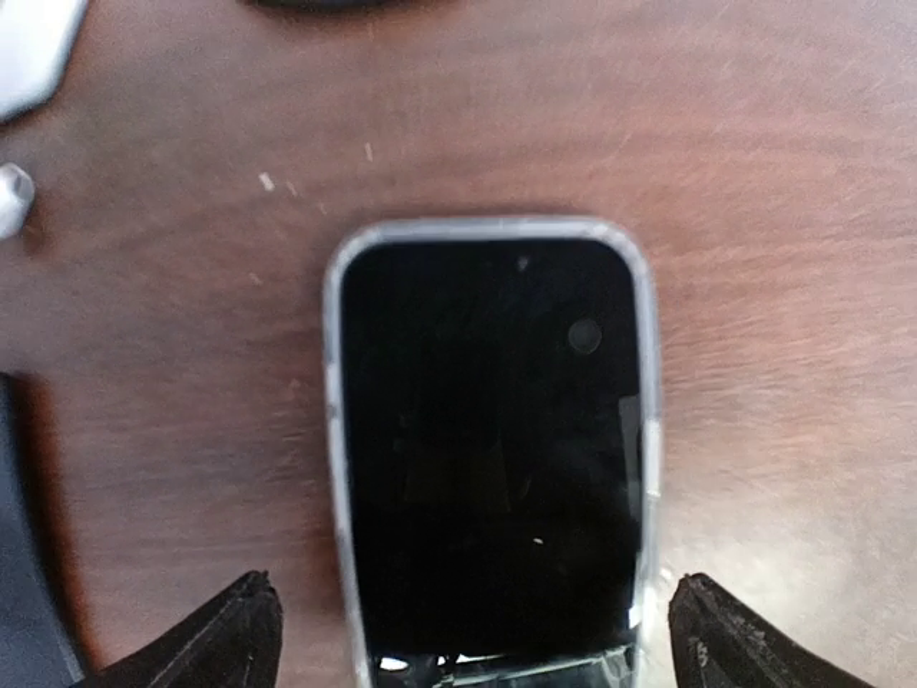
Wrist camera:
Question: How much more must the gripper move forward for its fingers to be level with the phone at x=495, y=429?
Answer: Still 1.2 inches.

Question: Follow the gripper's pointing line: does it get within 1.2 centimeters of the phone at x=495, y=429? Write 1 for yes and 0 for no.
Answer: 0

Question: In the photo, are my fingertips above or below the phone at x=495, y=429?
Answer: The fingertips appear below the phone at x=495, y=429 in the photo.

